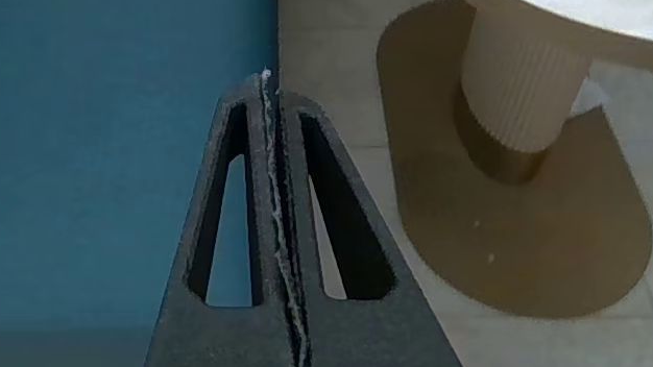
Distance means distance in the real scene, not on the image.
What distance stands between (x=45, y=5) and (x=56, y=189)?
293mm

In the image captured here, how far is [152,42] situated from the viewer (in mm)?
735

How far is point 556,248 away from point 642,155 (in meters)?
0.28

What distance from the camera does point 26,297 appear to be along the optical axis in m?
0.54

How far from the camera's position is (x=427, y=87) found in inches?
52.66

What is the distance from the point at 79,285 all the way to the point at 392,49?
97.5 cm

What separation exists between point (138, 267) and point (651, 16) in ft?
1.34

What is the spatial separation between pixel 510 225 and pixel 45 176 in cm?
78.1

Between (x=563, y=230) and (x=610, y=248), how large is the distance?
6.8cm

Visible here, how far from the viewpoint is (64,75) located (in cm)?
70.1

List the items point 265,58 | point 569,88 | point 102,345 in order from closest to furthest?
point 102,345, point 265,58, point 569,88

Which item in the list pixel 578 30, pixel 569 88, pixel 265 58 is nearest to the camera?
pixel 578 30

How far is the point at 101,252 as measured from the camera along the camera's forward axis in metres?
0.57

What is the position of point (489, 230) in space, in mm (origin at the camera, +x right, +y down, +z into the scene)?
(252, 72, 1160)

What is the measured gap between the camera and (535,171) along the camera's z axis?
1.22 m

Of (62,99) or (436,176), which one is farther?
(436,176)

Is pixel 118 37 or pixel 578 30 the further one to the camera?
pixel 118 37

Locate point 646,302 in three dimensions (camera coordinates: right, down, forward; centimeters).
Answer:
(46.0, 17.2, 112.3)

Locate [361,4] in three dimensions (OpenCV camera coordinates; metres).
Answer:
(0.073, -0.391, 1.506)

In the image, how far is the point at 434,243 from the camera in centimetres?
114.5

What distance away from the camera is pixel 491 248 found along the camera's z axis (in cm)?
114.3

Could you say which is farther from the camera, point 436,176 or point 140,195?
point 436,176

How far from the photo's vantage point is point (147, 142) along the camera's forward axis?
648 millimetres
